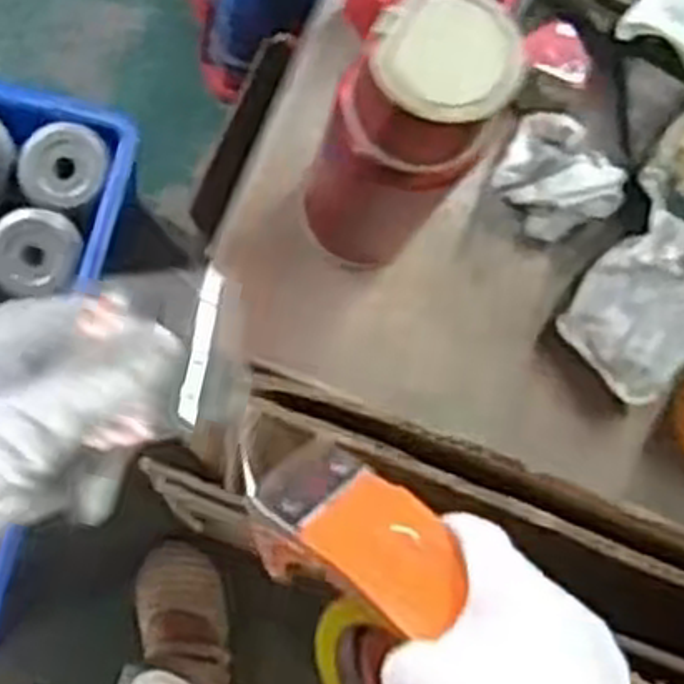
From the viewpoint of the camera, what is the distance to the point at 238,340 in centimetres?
70.3

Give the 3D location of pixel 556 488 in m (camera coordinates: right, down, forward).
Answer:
(0.111, 0.075, 0.659)

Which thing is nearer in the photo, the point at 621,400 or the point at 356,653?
the point at 356,653

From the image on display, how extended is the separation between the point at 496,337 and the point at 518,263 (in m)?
0.046

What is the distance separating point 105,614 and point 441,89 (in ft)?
3.379

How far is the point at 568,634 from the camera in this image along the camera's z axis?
1.832 ft

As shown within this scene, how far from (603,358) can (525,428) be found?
71mm

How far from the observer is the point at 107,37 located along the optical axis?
1.498 m

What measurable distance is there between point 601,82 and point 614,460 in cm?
23.7

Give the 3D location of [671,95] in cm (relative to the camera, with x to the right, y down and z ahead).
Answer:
(19.7, -14.9, 72.8)

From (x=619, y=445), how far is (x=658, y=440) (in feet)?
0.081

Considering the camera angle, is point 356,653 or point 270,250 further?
point 270,250

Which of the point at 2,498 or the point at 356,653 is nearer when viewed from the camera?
the point at 2,498

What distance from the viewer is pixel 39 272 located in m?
1.114

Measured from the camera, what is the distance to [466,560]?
568mm

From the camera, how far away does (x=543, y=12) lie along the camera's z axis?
732 millimetres

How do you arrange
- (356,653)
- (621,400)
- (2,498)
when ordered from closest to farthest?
(2,498), (356,653), (621,400)

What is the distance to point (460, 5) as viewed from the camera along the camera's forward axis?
1.578 feet

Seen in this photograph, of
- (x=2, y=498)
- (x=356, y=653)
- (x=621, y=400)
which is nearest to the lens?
(x=2, y=498)

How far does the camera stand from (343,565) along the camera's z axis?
564 mm

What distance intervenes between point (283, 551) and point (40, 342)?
26.7 cm

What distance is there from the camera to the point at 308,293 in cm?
71.8

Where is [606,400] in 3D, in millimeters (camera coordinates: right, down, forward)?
(151, 31, 724)
